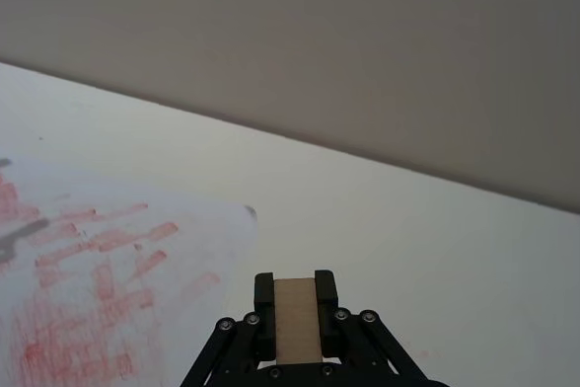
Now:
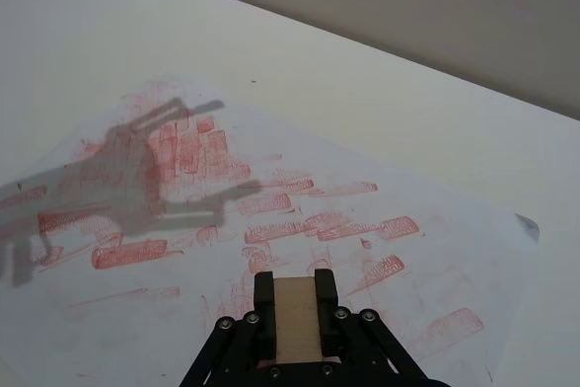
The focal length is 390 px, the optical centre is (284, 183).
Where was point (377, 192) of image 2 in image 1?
[147, 208]
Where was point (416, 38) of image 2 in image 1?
[177, 93]
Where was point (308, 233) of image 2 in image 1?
[91, 249]
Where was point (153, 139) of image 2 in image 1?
out of view
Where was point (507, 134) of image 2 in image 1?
[240, 154]
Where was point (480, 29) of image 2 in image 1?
[216, 83]
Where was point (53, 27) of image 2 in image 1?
out of view
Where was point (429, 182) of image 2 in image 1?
[185, 195]
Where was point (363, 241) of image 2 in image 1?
[136, 245]
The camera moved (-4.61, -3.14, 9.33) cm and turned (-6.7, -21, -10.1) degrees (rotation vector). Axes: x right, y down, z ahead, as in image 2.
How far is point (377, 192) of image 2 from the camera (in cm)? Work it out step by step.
Match in image 1: (147, 208)
Lens distortion: small
Without the rotation = (147, 208) rotated by (6.7, 21, 10.1) degrees = (296, 151)
Shift in x = 296 − 377 = -81 px
Pixels from centre = 296 − 284 = 12 px
Depth = (focal length × move right − pixels from centre × move ahead) ÷ shift = (390 × (-4.61) − 12 × 9.33) ÷ (-81) = (-1797.9 − 111.96) ÷ (-81) = -1909.86 ÷ (-81) = 23.6 cm
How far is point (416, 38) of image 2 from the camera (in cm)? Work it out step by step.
Match in image 1: (177, 93)
Lens distortion: small
Without the rotation = (177, 93) rotated by (6.7, 21, 10.1) degrees = (343, 41)
Shift in x = 343 − 416 = -73 px
Pixels from centre = 343 − 284 = 59 px
Depth = (focal length × move right − pixels from centre × move ahead) ÷ shift = (390 × (-4.61) − 59 × 9.33) ÷ (-73) = (-1797.9 − 550.47) ÷ (-73) = -2348.37 ÷ (-73) = 32.2 cm
